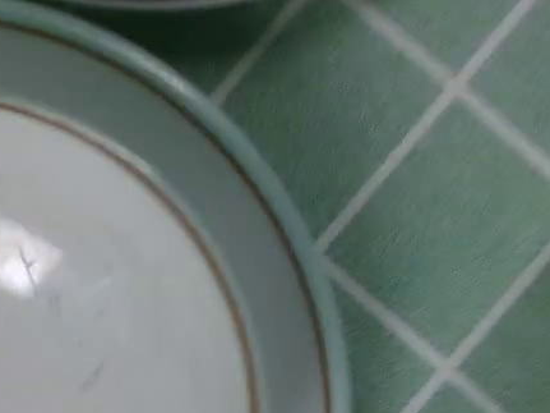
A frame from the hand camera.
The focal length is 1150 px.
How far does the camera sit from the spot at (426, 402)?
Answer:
0.269 m
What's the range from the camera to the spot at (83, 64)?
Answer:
0.246 m
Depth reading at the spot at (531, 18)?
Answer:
0.280 m
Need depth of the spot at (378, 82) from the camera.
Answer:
0.274 m
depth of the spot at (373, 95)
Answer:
0.274 m
